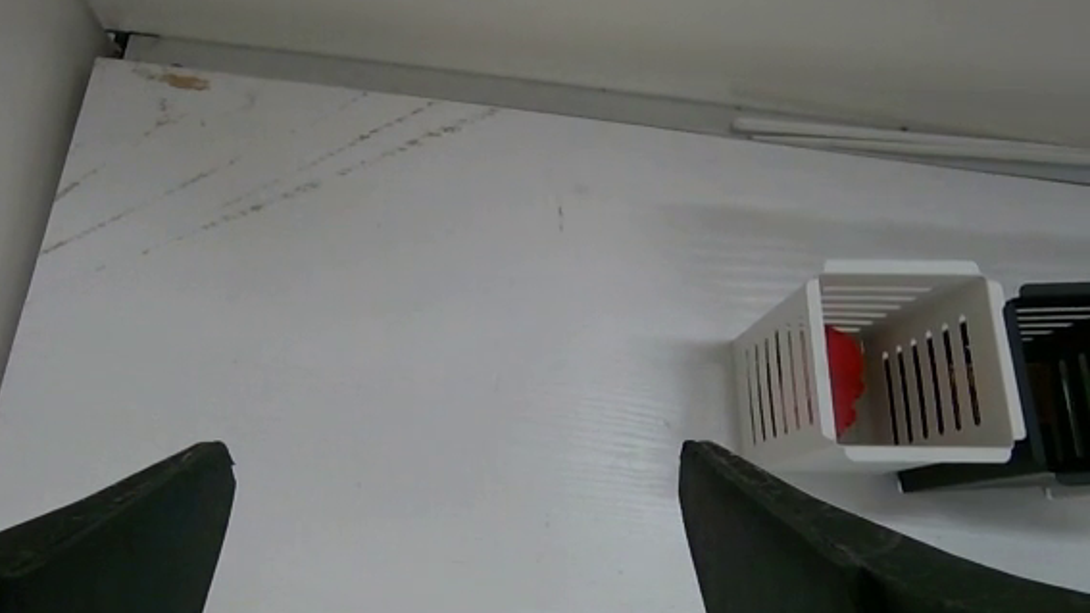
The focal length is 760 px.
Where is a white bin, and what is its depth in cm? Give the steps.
Pixel: (939, 402)
Edges: (736, 372), (1012, 359)
Size in the image = √((1012 - 736)² + (372 - 359)²) = 276 px
Actual size ≈ 12.6 cm
Depth = focal length · actual size / size in the image = 760 · 12.6 / 276 = 34.7 cm
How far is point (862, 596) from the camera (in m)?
0.079
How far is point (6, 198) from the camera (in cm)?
41.5
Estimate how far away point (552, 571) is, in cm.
39.1
